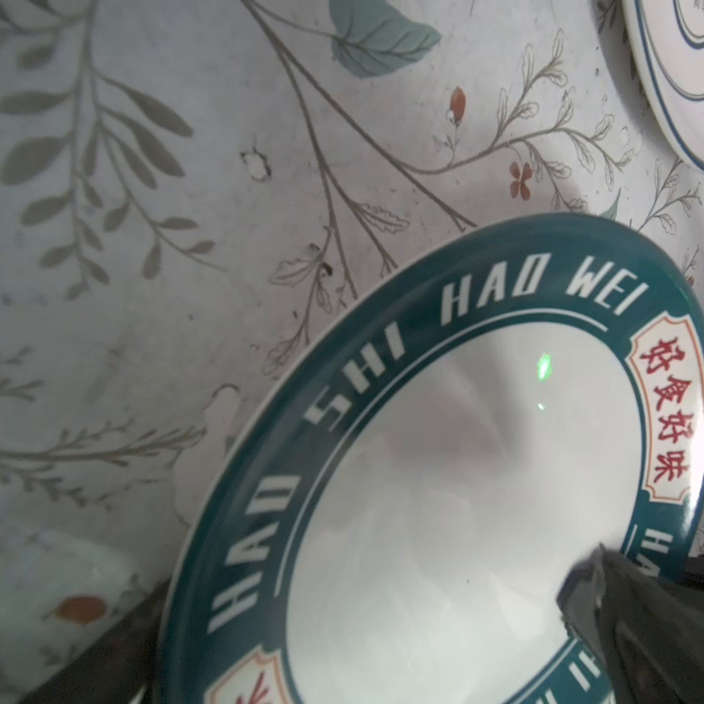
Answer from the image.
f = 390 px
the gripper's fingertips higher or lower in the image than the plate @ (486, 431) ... lower
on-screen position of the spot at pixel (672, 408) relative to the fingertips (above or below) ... above
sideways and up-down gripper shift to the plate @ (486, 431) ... right by 1.0 inches / up by 0.6 inches
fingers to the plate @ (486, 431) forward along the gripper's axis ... 1.3 inches
